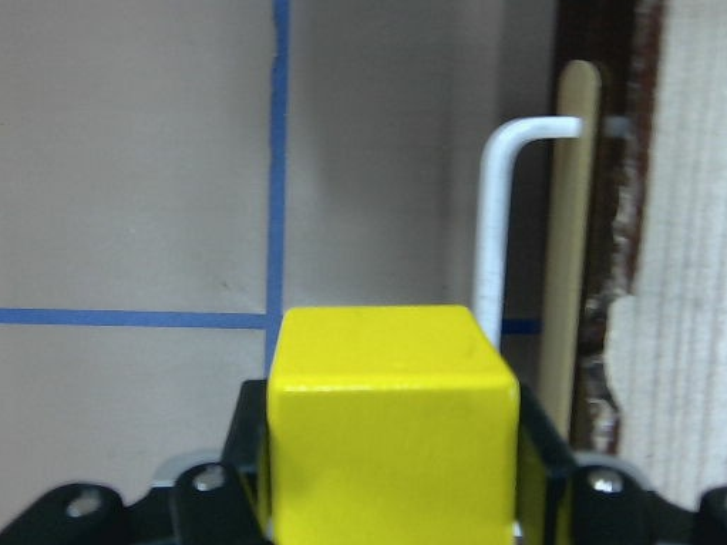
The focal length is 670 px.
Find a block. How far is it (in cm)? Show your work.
Position in the image: (394, 400)
Endpoints: (269, 426), (517, 426)
Size in the image = 517 - 269 = 248 px
Actual size: about 4.9 cm
Distance = focal length * actual size / size in the image = 670 * 4.9 / 248 = 13.2 cm
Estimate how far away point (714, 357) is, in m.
0.281
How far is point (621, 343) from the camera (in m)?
0.277
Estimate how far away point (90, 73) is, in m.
0.396
